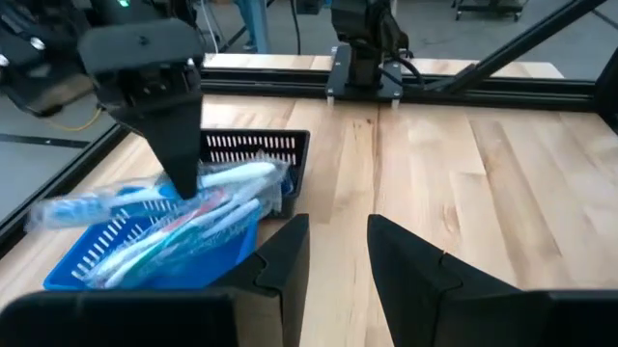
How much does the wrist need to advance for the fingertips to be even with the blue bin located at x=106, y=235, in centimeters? Roughly 16.0 cm ahead of the tips.
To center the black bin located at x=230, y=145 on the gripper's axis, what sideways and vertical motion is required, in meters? Move the gripper 0.116 m left and 0.044 m down.
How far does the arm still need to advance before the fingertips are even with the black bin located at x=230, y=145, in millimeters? Around 294 mm to go.
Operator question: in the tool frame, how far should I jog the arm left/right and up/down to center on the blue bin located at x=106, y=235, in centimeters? In the tool frame, pointing the fingers straight at the blue bin located at x=106, y=235 calls for a shift of 20.5 cm left and 9.8 cm down.
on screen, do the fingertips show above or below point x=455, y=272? The fingertips appear above point x=455, y=272 in the 2D image.
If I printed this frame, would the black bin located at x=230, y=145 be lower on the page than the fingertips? No.
